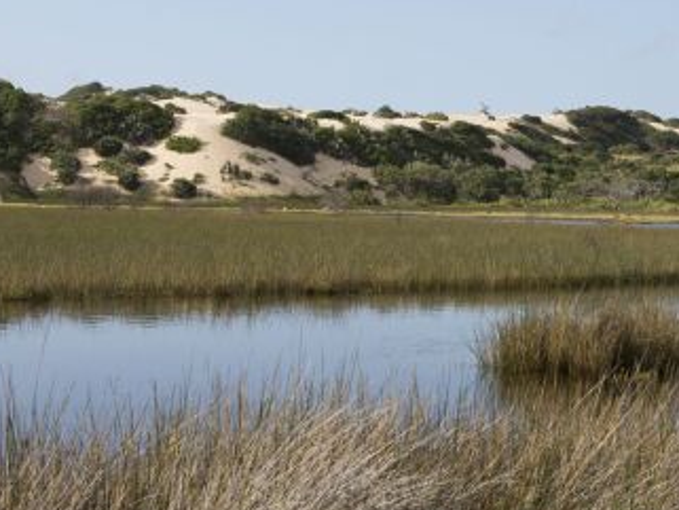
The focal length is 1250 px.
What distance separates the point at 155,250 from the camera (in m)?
28.0

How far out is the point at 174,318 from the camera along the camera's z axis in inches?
755

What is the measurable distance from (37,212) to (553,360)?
37795 mm

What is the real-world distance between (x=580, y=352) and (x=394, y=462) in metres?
7.99

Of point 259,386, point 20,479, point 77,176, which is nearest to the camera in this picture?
point 20,479

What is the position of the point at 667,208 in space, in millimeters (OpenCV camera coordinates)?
(20006, -2837, 75262)

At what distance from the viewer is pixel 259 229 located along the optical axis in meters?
38.7

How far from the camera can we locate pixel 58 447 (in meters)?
6.15

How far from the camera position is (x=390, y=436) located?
6.71 metres

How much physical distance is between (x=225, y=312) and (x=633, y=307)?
23.7 ft

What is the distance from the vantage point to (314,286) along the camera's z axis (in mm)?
23548

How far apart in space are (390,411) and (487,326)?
11.5 m

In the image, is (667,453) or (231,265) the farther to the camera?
(231,265)

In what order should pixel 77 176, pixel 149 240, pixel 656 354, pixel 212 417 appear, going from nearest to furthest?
pixel 212 417
pixel 656 354
pixel 149 240
pixel 77 176

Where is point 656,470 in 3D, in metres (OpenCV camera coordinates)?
(1.66, 1.13, 6.45)

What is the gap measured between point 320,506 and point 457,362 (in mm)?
9310

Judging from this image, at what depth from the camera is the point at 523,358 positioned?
14071 millimetres

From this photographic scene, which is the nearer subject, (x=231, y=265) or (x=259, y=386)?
(x=259, y=386)

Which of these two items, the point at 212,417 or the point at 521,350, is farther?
the point at 521,350

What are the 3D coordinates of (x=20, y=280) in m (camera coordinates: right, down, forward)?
(-5.51, 0.44, 22.03)

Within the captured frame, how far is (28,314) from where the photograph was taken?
19.4 m

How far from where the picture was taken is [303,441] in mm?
6339

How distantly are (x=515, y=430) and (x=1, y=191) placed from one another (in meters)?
69.4
